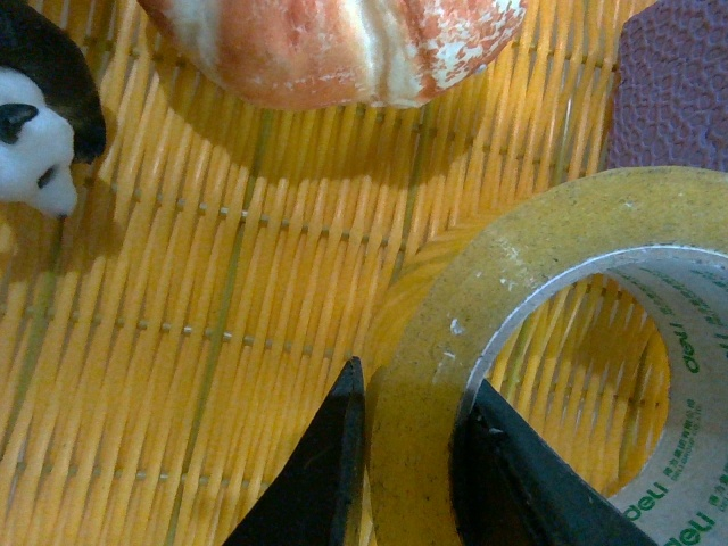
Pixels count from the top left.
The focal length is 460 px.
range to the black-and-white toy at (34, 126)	87 mm.
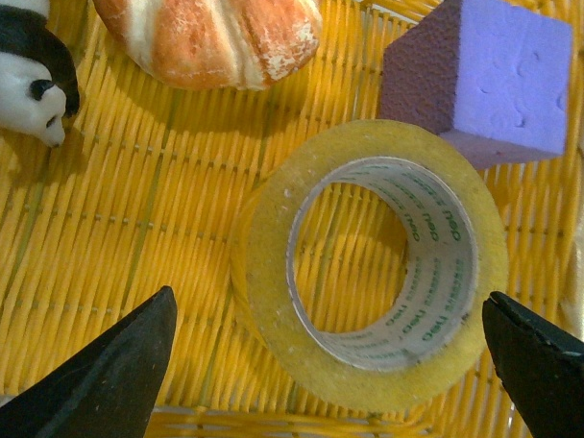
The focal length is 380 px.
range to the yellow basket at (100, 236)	164 mm.
